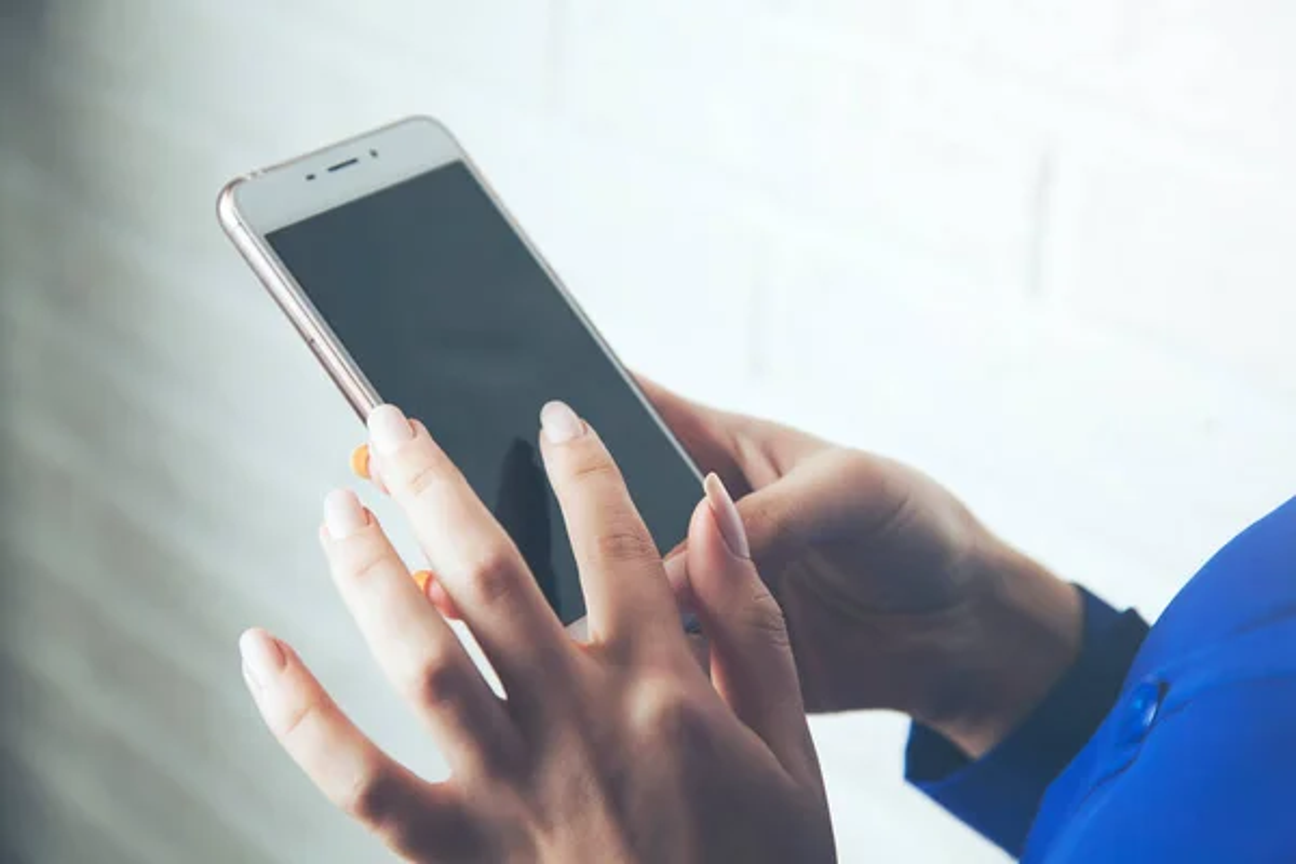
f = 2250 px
Prompt: Depth estimate for the smartphone near <452, 329>, please. Tell me briefly.
Response: Depth: 522mm.

